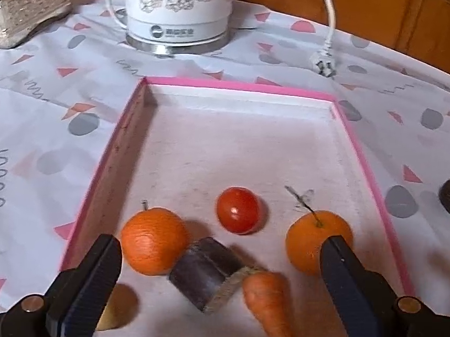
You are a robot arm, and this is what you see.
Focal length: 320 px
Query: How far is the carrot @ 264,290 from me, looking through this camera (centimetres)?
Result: It's about 15.6 centimetres away.
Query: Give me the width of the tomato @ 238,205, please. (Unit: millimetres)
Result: I'd say 28 millimetres.
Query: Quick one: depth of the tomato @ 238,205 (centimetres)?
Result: It's about 19.3 centimetres away.
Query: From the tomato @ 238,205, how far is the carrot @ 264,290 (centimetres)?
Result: About 5.6 centimetres.
